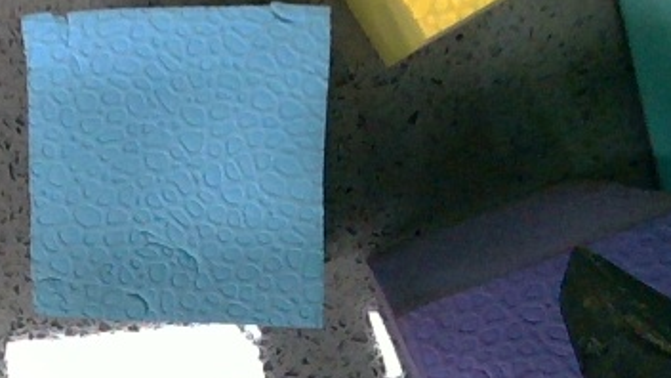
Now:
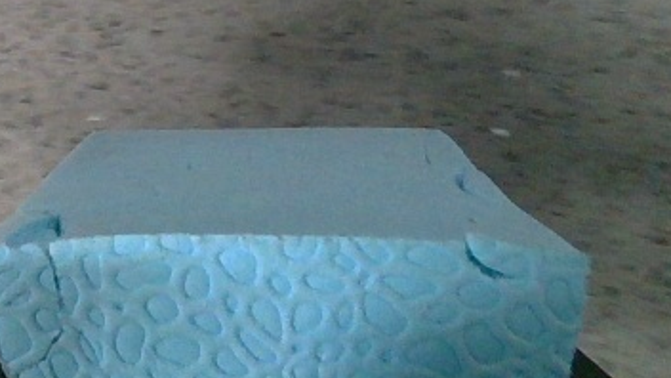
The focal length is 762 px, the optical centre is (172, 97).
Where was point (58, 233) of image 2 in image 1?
moved
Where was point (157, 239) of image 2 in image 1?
moved
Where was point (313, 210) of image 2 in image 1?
moved
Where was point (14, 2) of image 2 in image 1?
out of view
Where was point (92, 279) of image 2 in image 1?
moved
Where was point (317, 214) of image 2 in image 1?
moved
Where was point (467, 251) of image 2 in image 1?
moved
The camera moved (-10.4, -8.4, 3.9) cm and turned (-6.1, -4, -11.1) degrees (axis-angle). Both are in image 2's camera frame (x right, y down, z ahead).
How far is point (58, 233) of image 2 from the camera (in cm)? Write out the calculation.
Match in image 1: it moved, so can't triangulate
Estimated depth ≈ 7.1 cm
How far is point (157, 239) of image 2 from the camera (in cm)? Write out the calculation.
Match in image 1: it moved, so can't triangulate
Estimated depth ≈ 6.9 cm
